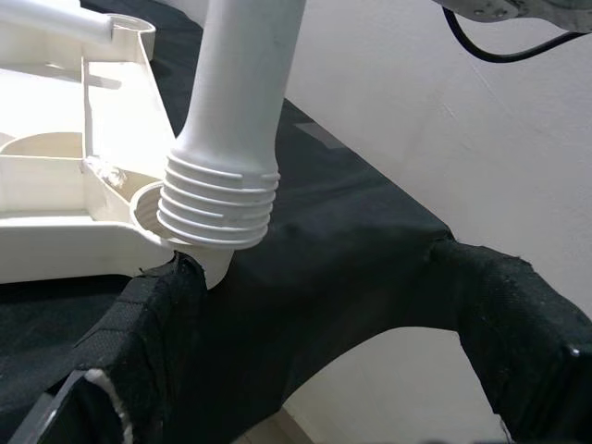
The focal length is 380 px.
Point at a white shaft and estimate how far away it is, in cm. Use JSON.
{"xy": [220, 182], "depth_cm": 14.5}
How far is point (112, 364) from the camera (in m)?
0.062
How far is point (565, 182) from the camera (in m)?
0.428
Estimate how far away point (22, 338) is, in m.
0.144
